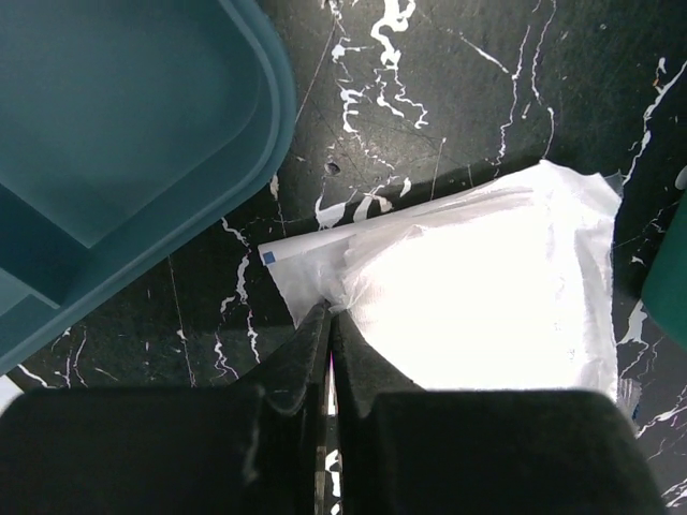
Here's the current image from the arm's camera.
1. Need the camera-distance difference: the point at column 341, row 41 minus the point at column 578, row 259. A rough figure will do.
Approximately -5 centimeters.
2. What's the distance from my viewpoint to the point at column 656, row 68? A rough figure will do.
Approximately 12 centimeters.
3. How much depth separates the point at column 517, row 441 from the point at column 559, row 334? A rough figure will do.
Approximately 13 centimeters.
